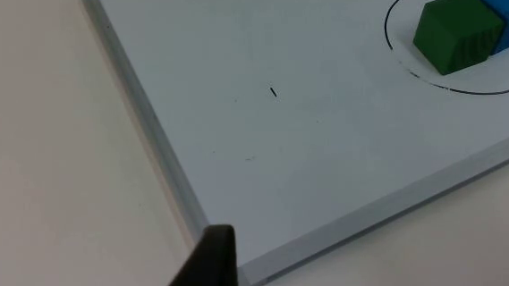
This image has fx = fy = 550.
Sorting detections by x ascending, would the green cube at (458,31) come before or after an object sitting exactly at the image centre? after
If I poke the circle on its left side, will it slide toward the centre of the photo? no
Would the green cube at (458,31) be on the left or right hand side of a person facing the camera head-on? left
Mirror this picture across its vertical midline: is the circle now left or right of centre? left
